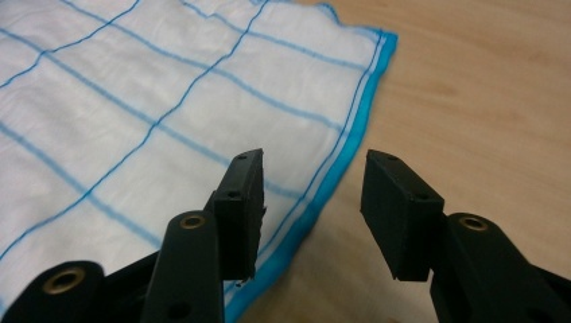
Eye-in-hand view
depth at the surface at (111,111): 160 millimetres
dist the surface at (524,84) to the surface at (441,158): 83 millimetres
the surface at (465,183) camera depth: 139 millimetres
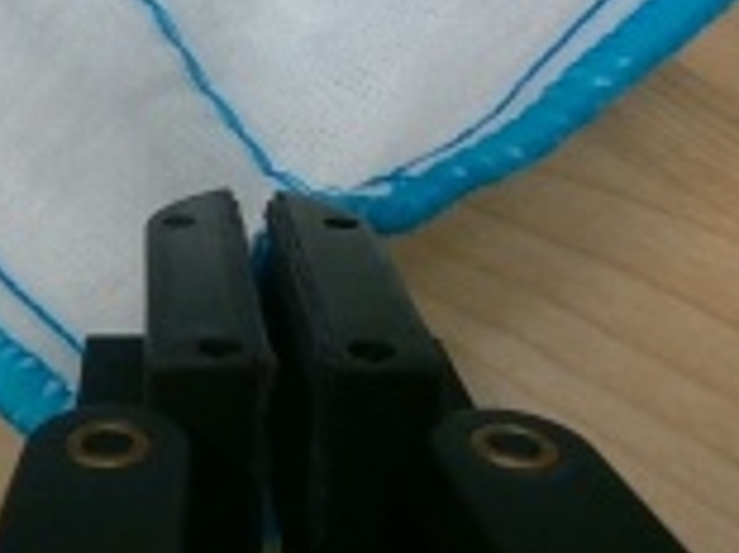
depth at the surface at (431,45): 124 millimetres
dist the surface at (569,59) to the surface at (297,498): 55 millimetres
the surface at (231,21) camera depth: 137 millimetres
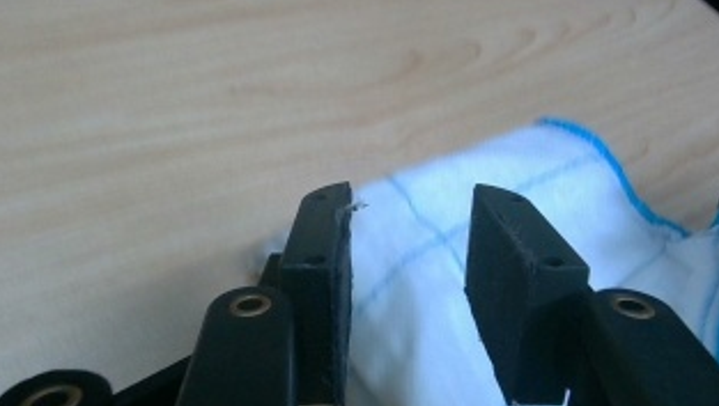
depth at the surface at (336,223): 83 millimetres
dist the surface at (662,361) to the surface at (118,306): 131 millimetres
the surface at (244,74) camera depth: 204 millimetres
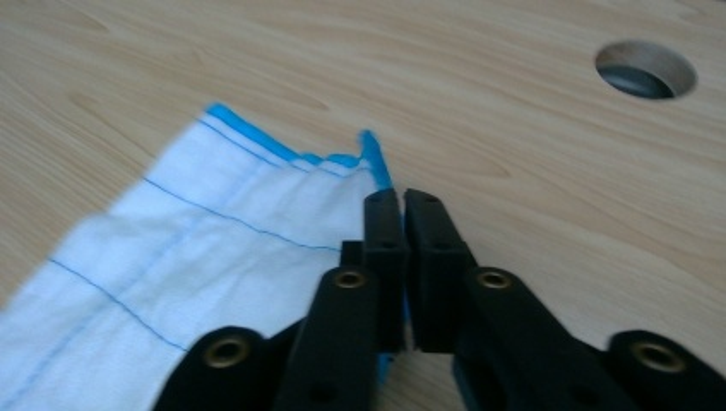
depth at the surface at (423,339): 80 millimetres
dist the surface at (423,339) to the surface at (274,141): 136 millimetres
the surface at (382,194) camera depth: 118 millimetres
